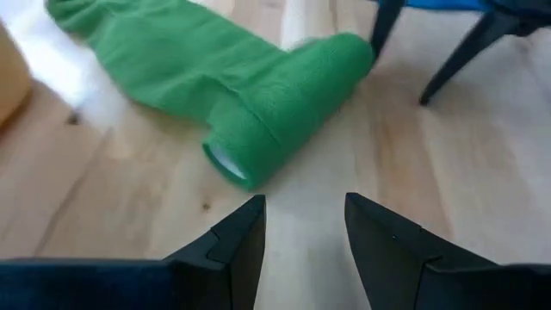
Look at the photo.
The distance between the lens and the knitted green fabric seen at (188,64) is 0.18 meters.
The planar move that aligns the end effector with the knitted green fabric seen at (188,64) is 0.07 meters left and 0.05 meters up.
